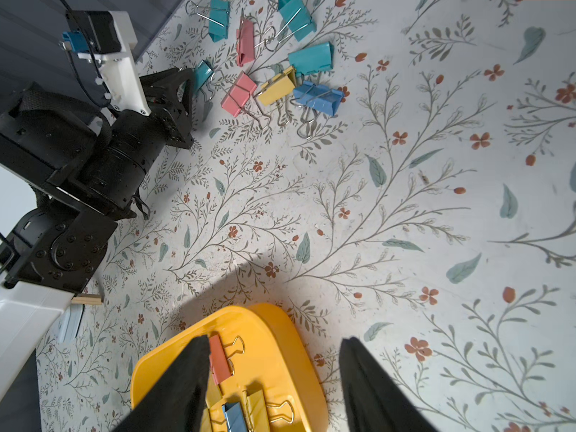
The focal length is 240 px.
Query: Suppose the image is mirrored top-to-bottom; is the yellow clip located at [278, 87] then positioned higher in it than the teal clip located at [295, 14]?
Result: yes
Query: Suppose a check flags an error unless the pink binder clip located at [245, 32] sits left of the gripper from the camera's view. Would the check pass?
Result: yes
